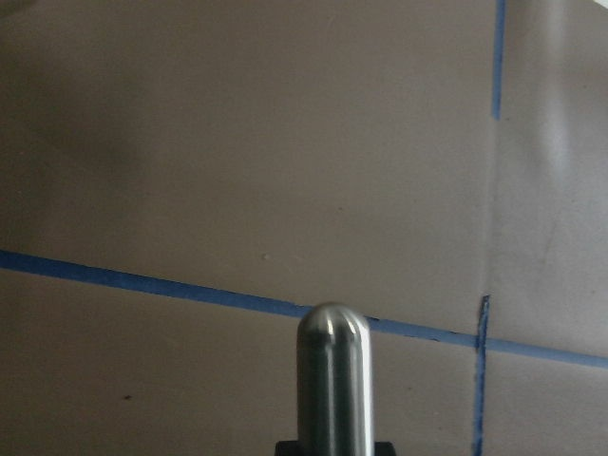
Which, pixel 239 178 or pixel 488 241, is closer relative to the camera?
pixel 239 178

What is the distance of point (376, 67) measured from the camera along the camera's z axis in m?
0.366

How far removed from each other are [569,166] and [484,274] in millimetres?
161

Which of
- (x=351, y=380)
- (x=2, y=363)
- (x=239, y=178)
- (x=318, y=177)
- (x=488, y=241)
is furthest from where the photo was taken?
(x=488, y=241)

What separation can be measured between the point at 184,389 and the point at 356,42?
0.958ft

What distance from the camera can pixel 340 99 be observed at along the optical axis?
0.348 meters

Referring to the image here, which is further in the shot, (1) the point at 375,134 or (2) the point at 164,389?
(1) the point at 375,134

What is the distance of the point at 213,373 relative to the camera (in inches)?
11.10

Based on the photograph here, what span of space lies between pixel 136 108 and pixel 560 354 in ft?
1.328

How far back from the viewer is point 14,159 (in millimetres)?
257

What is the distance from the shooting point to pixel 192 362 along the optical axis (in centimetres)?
27.8

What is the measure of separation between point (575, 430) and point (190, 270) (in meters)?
0.365

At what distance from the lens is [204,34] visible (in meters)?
0.312

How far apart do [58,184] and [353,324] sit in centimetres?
19.2

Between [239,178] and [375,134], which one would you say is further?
[375,134]

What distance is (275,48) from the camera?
332 mm

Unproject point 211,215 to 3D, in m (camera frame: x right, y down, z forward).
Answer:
(-0.062, -0.010, 0.296)

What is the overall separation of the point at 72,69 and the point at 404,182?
0.249 m

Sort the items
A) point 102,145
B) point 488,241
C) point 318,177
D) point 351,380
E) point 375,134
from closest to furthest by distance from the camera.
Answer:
1. point 351,380
2. point 102,145
3. point 318,177
4. point 375,134
5. point 488,241

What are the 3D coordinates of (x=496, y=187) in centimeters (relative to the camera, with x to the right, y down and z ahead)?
(17.2, -3.9, 39.6)

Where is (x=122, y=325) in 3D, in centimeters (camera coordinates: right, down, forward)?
(-11.0, 5.7, 26.6)

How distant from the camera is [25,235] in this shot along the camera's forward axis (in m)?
0.254

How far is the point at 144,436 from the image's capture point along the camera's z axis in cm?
26.2
